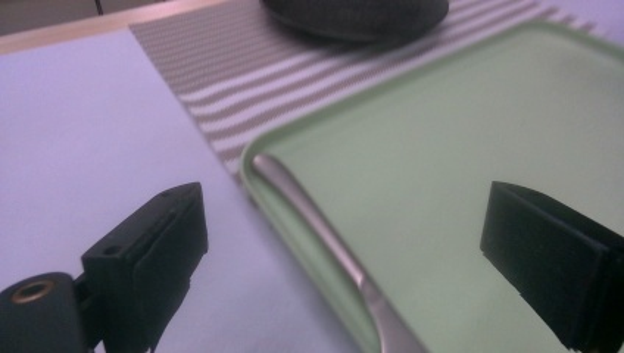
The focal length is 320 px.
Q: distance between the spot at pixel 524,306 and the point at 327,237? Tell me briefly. Around 10.9 cm, point to point.
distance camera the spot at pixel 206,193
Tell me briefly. Approximately 20.5 cm.
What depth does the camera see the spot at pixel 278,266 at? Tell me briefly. Roughly 17.7 cm.
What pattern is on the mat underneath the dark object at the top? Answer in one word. Striped
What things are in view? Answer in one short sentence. There is a green tray with a metal utensil in it, a striped mat, a dark rounded object, a pale surface and two black gripper fingers.
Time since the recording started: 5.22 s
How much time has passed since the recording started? 5.22 seconds
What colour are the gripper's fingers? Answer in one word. Black
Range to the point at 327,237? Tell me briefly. Close to 18.5 cm.
